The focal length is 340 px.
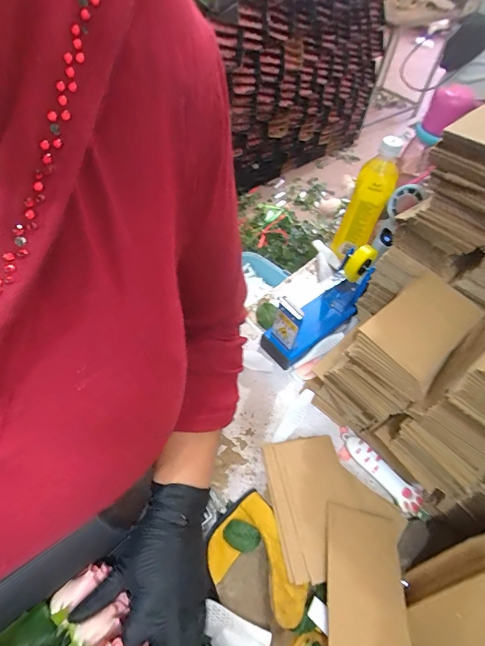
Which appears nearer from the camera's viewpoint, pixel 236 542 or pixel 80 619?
pixel 80 619

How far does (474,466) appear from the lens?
1.103ft

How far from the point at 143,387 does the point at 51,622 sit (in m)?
0.280

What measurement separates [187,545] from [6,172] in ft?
1.055

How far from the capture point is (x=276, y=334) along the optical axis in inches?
20.16

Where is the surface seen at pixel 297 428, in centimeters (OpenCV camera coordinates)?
(7.6, 14.6, 47.9)

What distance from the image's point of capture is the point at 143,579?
291 millimetres

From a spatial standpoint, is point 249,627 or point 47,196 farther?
point 249,627

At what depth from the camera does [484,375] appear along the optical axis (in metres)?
0.272

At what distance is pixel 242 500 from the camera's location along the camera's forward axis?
413mm

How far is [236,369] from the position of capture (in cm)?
35.5

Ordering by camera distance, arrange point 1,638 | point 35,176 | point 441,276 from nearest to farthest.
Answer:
point 35,176
point 1,638
point 441,276

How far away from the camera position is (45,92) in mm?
125

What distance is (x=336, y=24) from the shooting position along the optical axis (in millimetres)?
1958

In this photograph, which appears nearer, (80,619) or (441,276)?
(80,619)

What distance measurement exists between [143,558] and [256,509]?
0.459ft

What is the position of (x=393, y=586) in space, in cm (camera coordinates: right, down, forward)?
(15.1, 26.3, 34.3)

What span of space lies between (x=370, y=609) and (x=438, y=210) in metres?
0.417

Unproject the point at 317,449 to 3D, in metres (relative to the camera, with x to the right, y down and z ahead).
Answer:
(0.097, 0.163, 0.441)

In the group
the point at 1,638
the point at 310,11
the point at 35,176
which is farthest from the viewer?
the point at 310,11

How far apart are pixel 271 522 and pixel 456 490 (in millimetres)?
197

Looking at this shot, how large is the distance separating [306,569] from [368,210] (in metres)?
0.525

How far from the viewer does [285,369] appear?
1.752 ft
